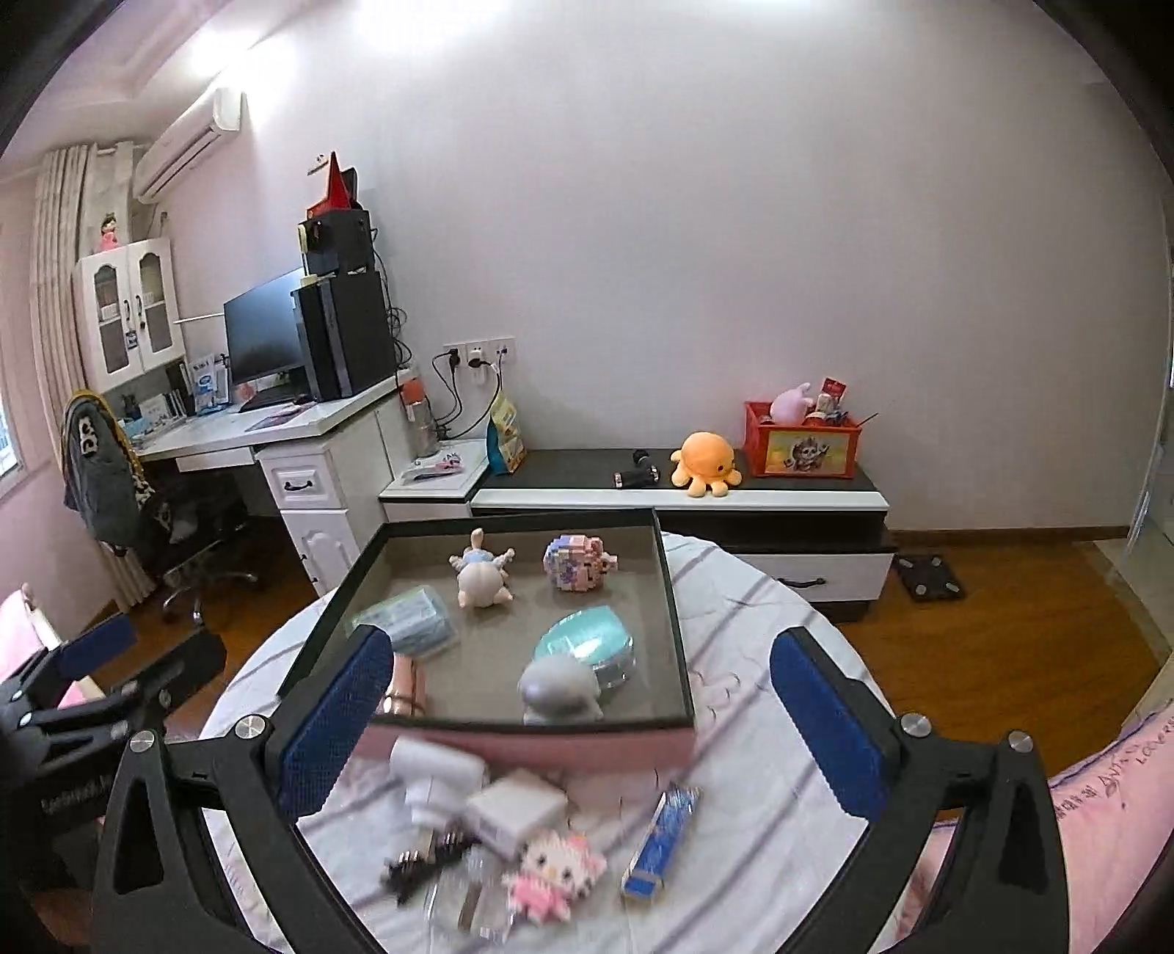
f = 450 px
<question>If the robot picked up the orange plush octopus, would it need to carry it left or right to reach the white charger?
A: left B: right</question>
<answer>A: left</answer>
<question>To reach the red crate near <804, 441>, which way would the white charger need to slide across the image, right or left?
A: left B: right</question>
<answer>B: right</answer>
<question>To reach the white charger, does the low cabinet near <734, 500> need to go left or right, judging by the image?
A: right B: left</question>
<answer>B: left</answer>
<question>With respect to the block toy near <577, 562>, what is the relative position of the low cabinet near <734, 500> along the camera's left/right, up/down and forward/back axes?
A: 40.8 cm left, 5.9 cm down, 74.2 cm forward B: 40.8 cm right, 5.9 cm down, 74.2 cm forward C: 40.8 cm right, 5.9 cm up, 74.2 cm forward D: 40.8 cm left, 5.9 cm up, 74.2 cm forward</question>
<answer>C: 40.8 cm right, 5.9 cm up, 74.2 cm forward</answer>
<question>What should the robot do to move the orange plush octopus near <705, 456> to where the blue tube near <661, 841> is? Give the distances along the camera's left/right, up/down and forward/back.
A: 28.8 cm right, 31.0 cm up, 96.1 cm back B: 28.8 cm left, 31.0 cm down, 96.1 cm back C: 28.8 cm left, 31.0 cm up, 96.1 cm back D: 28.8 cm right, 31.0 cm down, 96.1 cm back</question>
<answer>B: 28.8 cm left, 31.0 cm down, 96.1 cm back</answer>
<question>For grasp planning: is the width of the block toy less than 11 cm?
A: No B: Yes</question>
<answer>B: Yes</answer>
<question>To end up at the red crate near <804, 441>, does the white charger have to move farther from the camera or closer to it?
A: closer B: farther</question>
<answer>B: farther</answer>
